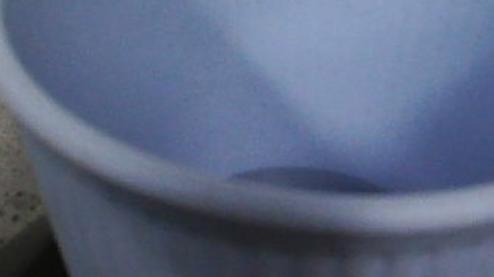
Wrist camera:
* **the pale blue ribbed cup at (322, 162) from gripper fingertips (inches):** 1.0
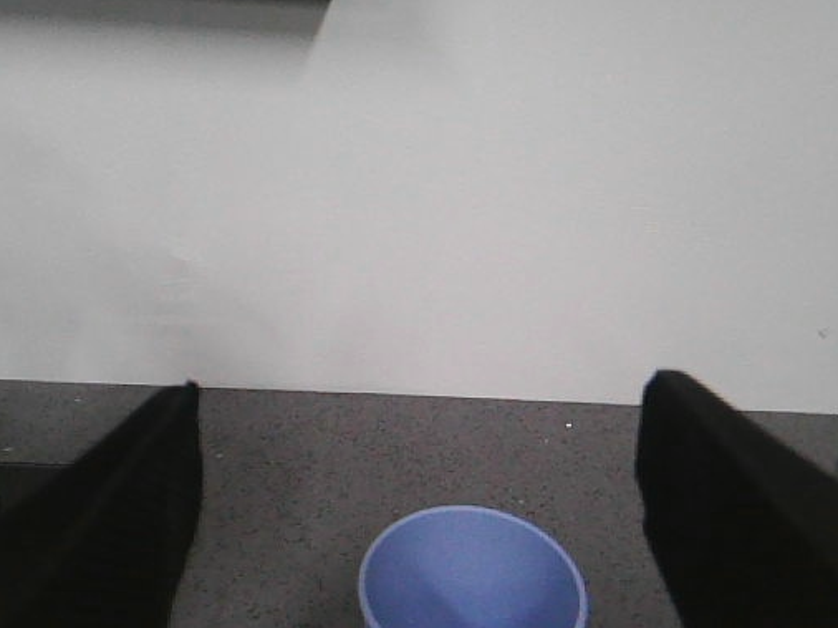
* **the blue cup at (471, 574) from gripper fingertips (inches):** 9.7
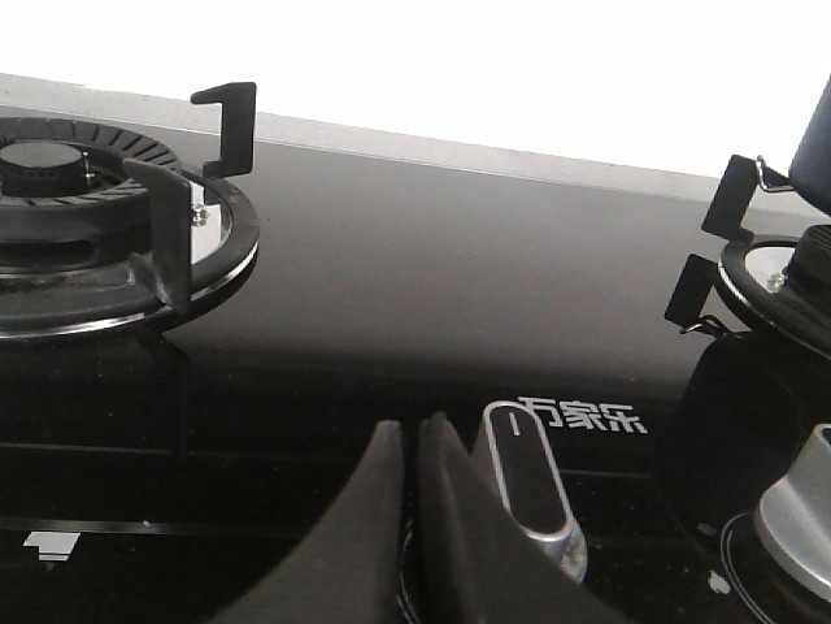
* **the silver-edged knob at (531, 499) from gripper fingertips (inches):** 1.8
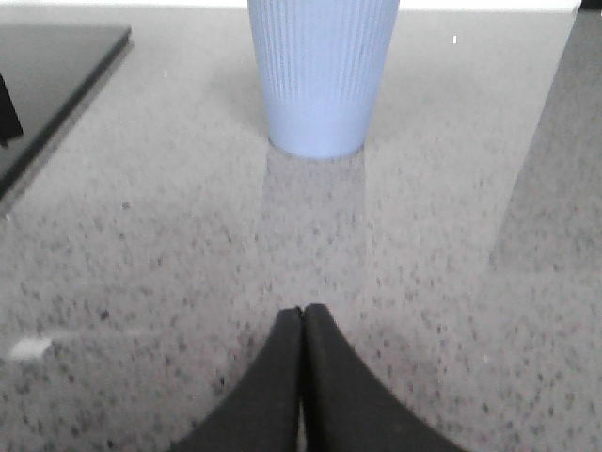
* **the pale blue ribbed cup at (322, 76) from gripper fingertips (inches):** 5.5
